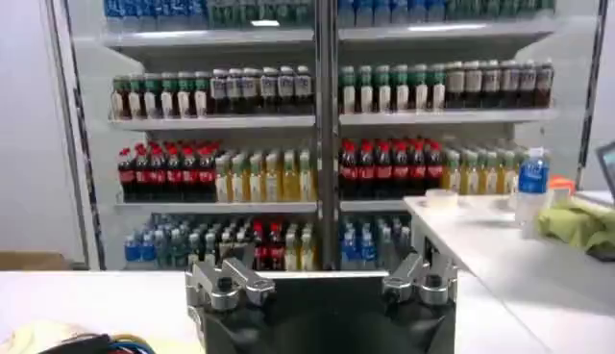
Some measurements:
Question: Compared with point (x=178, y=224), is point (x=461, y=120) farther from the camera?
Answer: no

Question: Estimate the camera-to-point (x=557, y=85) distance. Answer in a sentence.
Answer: From the lens, point (x=557, y=85) is about 127cm away.

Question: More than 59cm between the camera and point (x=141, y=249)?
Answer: yes

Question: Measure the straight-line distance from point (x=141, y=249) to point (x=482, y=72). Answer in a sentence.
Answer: As the crow flies, point (x=141, y=249) to point (x=482, y=72) is 164cm.

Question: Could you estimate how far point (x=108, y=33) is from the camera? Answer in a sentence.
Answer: Point (x=108, y=33) has a depth from the camera of 135cm.

